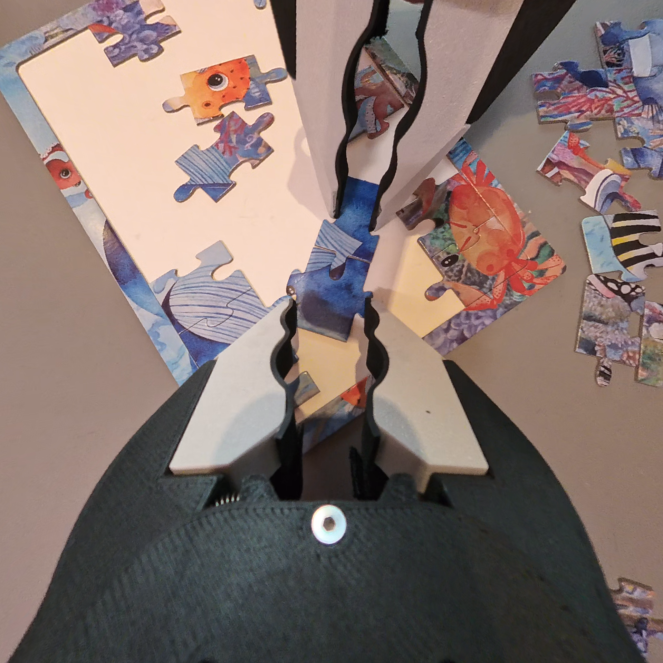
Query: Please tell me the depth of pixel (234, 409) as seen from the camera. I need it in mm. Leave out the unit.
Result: 76
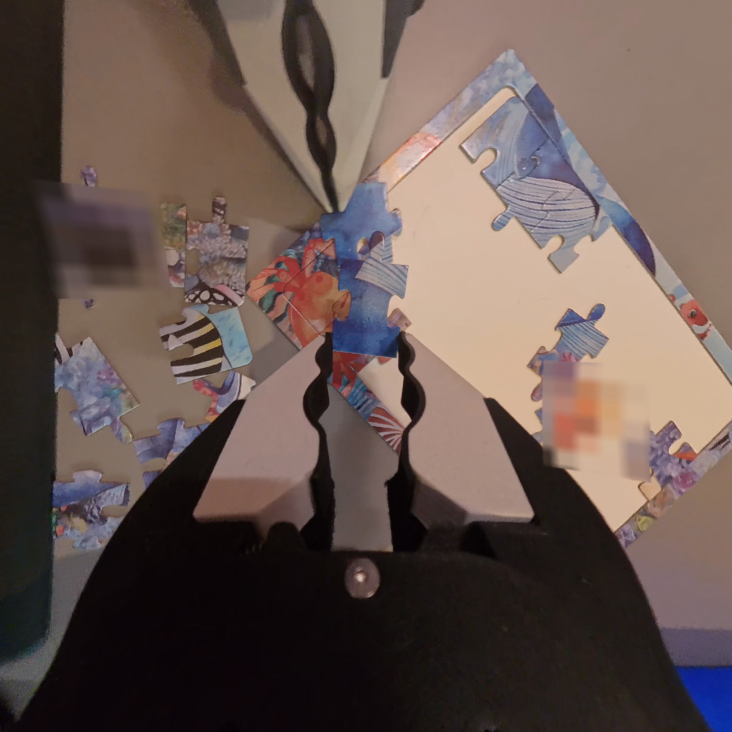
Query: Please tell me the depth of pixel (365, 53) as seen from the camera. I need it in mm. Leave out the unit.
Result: 115
